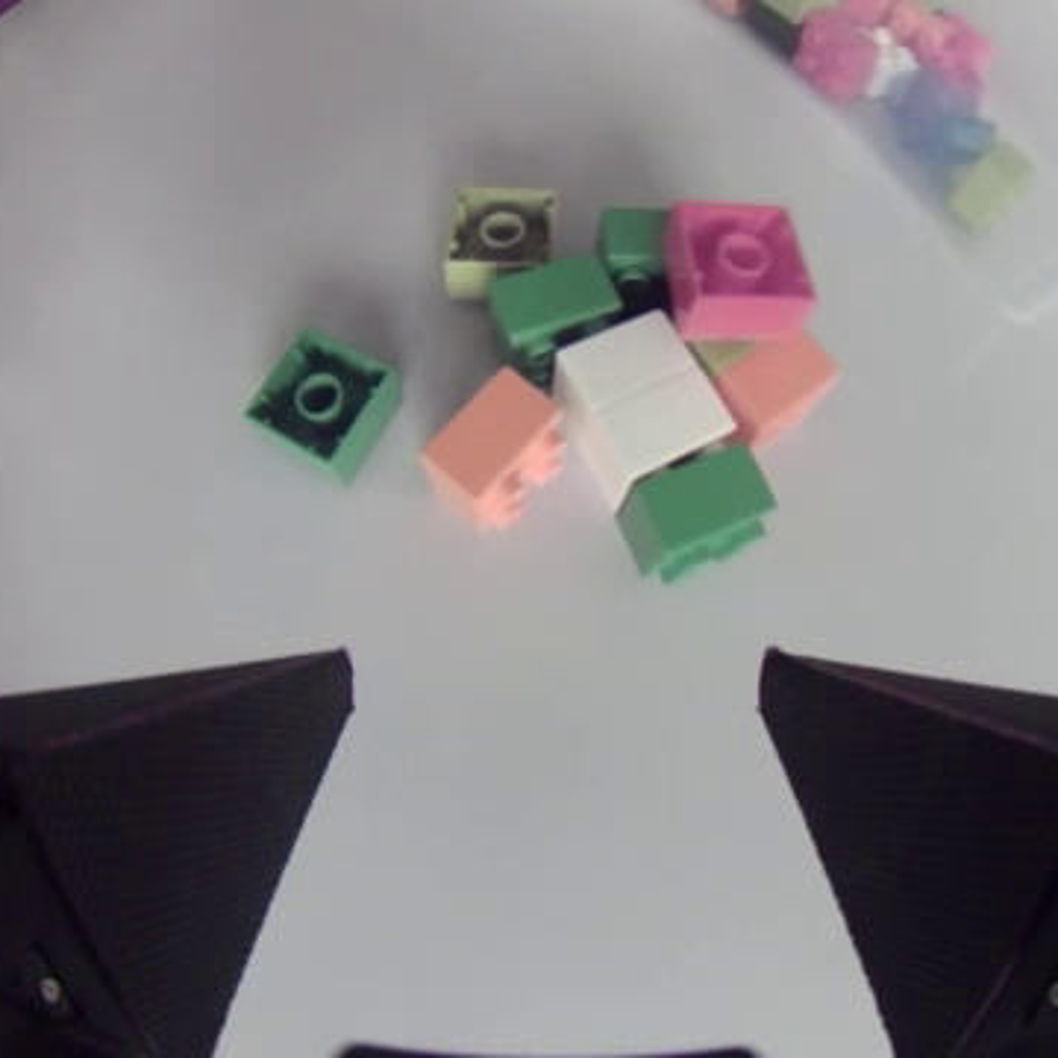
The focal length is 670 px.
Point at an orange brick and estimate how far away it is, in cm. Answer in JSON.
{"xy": [495, 451], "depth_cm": 15.8}
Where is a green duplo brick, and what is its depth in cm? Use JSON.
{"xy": [553, 304], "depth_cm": 17.1}
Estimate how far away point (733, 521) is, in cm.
15.6
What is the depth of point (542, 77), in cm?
24.1
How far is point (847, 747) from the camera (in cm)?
7.5
